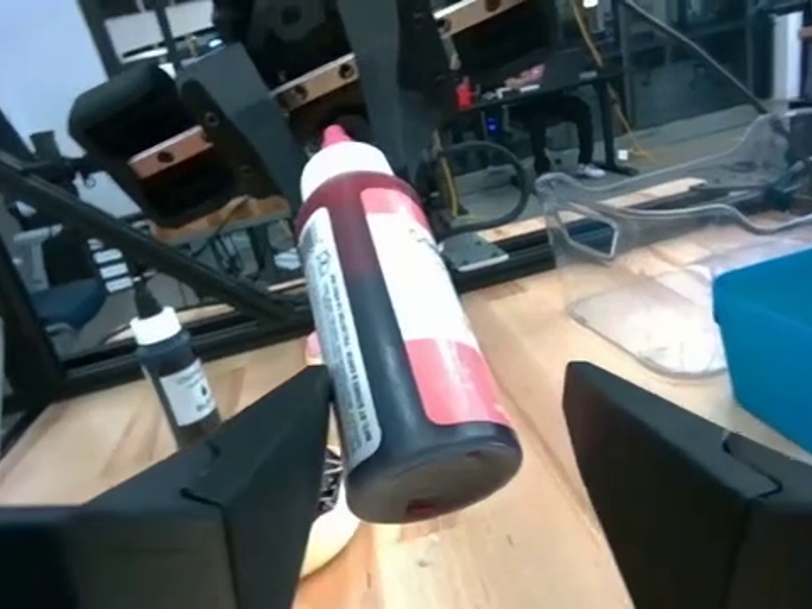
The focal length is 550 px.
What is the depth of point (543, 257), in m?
0.536
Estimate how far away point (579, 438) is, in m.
0.099
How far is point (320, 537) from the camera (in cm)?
24.3
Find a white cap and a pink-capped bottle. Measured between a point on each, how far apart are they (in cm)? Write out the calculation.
White cap: pixel (158, 329), depth ≈ 34.3 cm
Pink-capped bottle: pixel (432, 447), depth ≈ 9.0 cm
Offset across the image ≈ 16.1 cm
Depth offset = 34.3 - 9.0 = 25.3 cm
Distance = √(offset across the image² + depth offset²) = √(16.1² + 25.3²) = 30.0 cm
